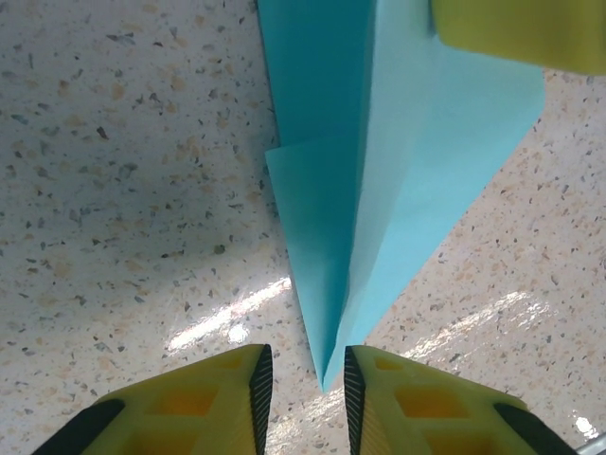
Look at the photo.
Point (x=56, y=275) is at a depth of one hundred twelve millimetres.
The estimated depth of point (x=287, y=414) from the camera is one hundred forty-seven millimetres.
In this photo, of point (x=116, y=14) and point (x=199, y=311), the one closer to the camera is point (x=116, y=14).
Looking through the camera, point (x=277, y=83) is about one hundred ten millimetres away.
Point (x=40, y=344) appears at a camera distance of one hundred seventeen millimetres.
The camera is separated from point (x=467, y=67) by one hundred nineteen millimetres.
